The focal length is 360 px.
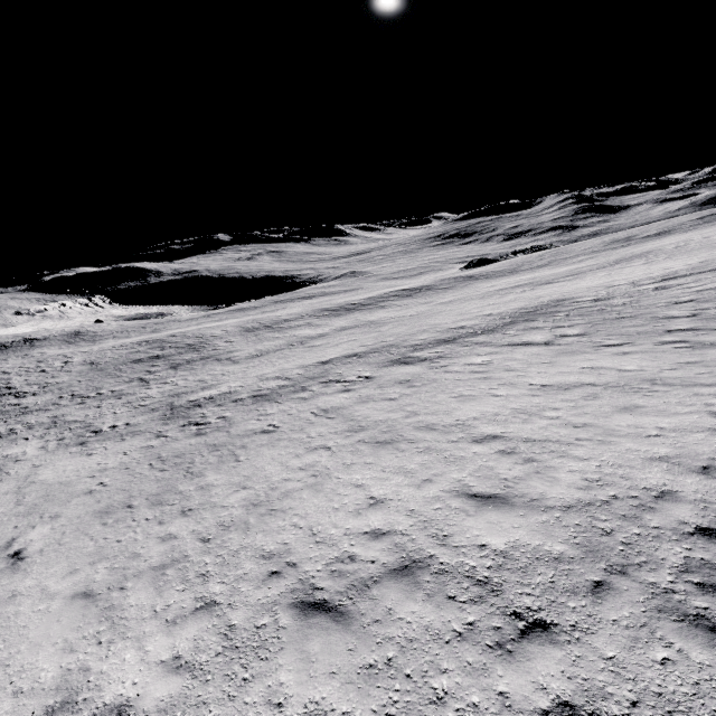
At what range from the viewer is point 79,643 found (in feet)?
22.3

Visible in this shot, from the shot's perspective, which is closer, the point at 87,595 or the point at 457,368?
the point at 87,595

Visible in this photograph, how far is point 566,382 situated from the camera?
12.9 m

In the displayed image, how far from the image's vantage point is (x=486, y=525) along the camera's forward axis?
23.8ft

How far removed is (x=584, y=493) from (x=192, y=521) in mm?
9781

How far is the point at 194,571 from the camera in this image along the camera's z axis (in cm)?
801

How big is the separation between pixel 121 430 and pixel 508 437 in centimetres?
2134

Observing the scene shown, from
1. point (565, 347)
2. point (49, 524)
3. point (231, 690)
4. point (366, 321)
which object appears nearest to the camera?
point (231, 690)

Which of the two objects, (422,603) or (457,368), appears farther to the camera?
(457,368)

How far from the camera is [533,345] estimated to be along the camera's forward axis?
17781mm

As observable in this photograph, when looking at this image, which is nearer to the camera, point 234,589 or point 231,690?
point 231,690

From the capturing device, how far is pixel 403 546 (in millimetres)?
7211

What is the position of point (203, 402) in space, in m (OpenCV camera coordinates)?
(-9.79, 2.79, 22.62)

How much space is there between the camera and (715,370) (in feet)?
37.0

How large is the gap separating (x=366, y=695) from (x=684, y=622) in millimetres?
4414

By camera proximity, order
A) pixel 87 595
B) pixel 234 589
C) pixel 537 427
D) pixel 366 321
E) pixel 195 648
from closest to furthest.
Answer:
pixel 195 648 < pixel 234 589 < pixel 87 595 < pixel 537 427 < pixel 366 321

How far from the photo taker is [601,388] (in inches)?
466

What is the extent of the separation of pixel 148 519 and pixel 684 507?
42.9ft

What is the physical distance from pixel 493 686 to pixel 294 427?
1108 centimetres

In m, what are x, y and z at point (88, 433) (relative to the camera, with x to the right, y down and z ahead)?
(-16.50, 4.63, 21.95)

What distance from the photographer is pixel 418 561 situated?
267 inches

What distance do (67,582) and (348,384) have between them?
12.6 meters

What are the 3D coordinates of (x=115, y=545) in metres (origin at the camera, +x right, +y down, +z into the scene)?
(-6.62, 5.12, 9.78)
